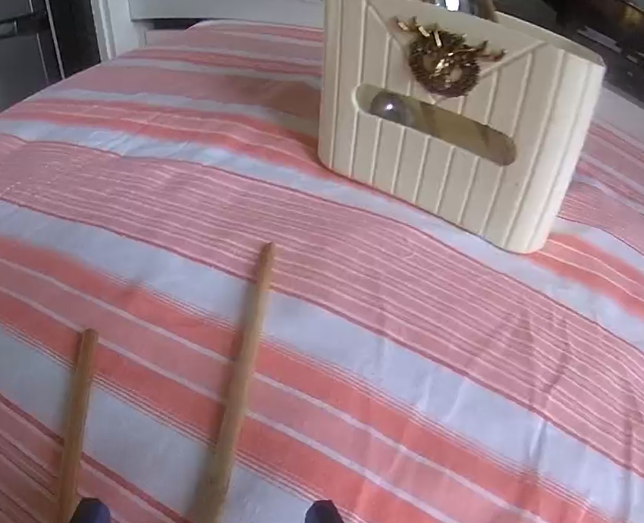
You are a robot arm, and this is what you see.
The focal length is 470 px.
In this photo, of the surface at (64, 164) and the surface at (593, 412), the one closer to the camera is the surface at (593, 412).
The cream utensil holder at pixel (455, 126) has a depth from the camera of two hundred forty-five millimetres.
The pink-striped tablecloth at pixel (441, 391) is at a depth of one hundred eighty-one millimetres.
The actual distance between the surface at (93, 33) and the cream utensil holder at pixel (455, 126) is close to seven hundred fifty-six millimetres.
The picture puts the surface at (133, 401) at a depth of one hundred fifty-eight millimetres.
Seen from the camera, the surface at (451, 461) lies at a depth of one hundred fifty-seven millimetres.
